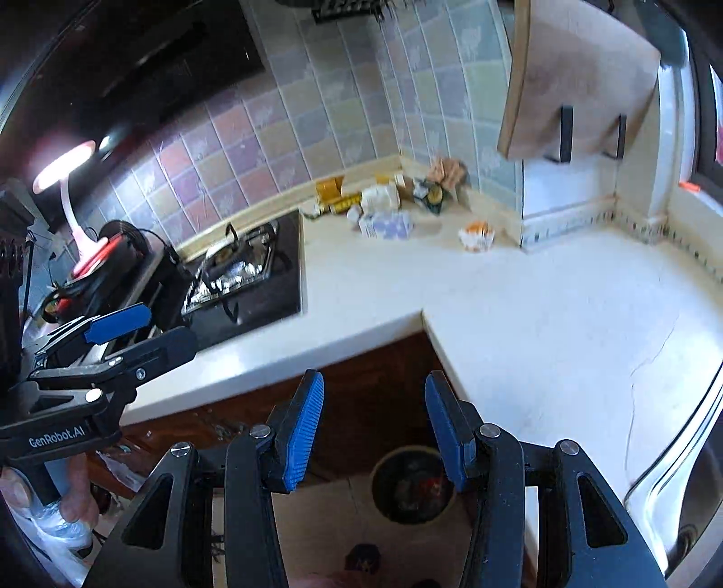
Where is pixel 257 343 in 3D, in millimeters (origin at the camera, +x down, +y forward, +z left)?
(44, 369, 161)

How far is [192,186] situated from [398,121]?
0.61 metres

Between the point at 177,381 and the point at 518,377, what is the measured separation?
472mm

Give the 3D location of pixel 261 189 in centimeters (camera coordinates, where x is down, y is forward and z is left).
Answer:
(-35.4, 70.4, 31.9)

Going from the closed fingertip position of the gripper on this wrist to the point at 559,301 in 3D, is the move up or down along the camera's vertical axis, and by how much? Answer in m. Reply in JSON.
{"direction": "up", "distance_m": 0.049}

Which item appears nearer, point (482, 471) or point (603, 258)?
point (482, 471)

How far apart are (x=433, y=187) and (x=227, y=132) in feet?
1.90

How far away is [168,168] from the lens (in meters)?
0.57

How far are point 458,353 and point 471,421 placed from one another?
20.6 centimetres

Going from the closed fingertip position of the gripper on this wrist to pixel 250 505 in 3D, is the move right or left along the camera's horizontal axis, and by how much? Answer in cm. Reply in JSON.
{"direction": "left", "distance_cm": 2.9}

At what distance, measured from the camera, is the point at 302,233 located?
0.57 meters

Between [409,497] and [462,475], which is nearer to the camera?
[462,475]

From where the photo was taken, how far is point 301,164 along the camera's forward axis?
688mm

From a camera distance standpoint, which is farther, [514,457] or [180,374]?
[180,374]

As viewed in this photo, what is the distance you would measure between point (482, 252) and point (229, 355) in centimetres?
40.2

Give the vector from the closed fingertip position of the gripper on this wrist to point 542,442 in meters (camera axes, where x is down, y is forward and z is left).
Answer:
(0.079, 0.063, -0.150)

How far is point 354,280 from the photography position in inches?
16.11

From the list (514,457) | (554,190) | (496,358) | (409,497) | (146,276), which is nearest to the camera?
(514,457)

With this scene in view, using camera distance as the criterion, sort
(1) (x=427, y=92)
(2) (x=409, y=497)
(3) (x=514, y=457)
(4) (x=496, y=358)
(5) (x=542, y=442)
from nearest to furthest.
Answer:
(3) (x=514, y=457) → (5) (x=542, y=442) → (4) (x=496, y=358) → (1) (x=427, y=92) → (2) (x=409, y=497)

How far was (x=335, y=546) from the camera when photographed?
706mm

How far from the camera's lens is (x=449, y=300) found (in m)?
0.34

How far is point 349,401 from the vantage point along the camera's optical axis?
47.4 cm

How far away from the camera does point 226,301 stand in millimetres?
459

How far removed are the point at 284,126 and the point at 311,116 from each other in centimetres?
8.0

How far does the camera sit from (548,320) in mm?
275

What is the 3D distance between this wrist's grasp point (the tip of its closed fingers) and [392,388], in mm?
362

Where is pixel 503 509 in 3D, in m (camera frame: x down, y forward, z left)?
(0.045, 0.046, -0.030)
